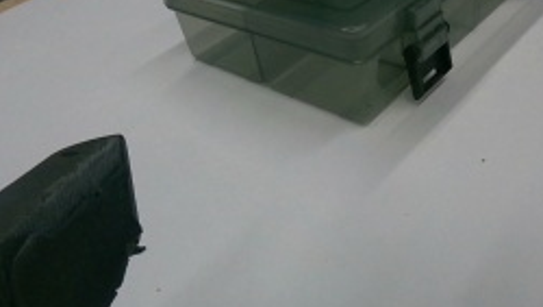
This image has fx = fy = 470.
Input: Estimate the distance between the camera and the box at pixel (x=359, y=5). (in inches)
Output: 7.4 in
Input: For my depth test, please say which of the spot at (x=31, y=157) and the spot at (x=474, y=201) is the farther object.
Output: the spot at (x=31, y=157)
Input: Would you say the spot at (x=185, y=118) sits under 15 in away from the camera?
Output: yes
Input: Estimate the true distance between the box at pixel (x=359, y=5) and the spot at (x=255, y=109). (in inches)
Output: 2.8 in
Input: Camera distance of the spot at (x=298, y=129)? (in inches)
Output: 8.4 in
